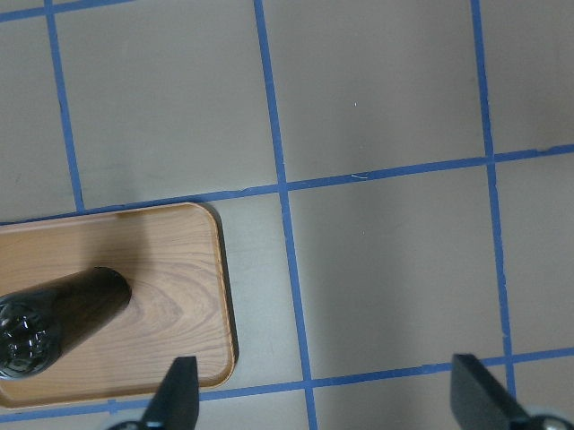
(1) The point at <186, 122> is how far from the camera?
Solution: 0.49 m
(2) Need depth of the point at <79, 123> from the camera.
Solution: 0.49 m
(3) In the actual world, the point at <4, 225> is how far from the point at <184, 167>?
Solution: 0.23 m
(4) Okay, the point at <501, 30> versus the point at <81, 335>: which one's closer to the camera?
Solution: the point at <81, 335>
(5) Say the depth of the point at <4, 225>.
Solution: 0.50 m
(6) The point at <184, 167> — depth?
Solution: 0.49 m
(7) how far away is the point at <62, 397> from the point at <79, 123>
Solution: 0.34 m
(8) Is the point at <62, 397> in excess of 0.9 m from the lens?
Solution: no
